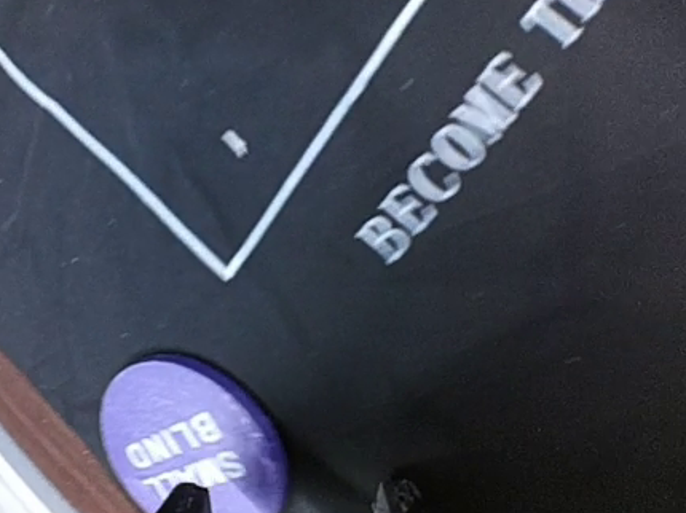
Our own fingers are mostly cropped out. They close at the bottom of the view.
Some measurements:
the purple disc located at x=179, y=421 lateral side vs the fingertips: Left.
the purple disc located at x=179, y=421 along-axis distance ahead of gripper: 0.016 metres.
